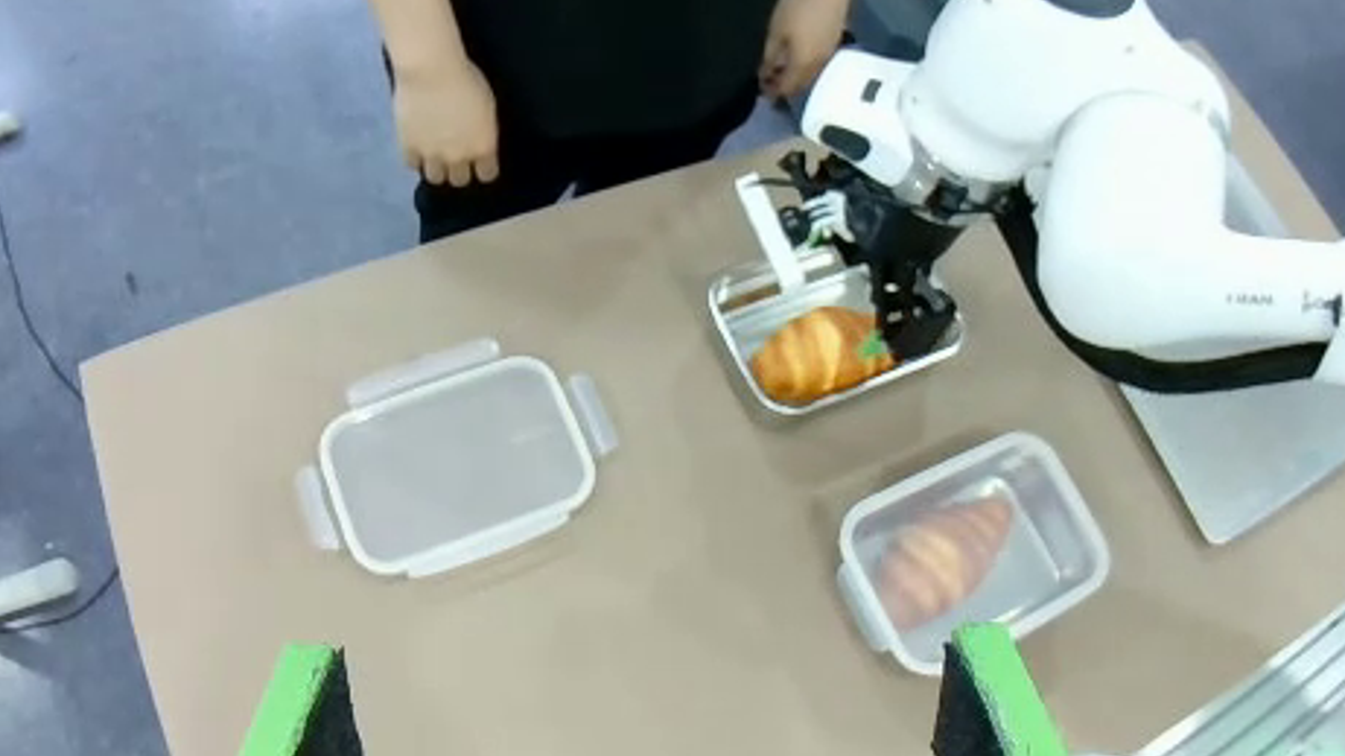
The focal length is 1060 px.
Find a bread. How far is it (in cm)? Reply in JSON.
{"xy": [827, 351], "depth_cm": 78.5}
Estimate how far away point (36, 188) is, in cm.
186.3
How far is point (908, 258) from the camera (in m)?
0.635
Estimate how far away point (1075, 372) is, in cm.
86.0
